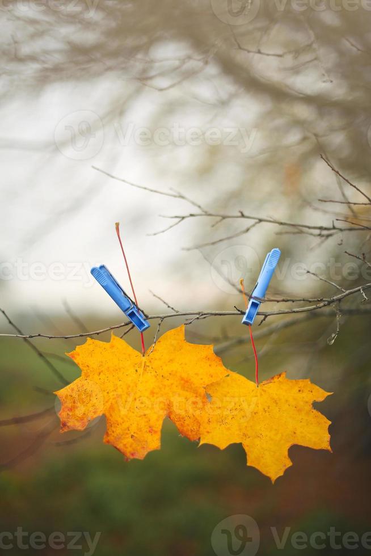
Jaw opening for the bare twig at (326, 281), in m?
Approx. 0.002 m.

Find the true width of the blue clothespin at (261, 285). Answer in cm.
Approx. 1.0 cm.

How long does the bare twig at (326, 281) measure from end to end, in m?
Approx. 0.040 m.

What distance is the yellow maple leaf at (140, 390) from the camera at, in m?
Approx. 0.615 m.

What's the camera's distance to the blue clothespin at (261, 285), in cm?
Approx. 55.2 cm.

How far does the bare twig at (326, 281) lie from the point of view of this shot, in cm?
Approx. 58.9 cm.

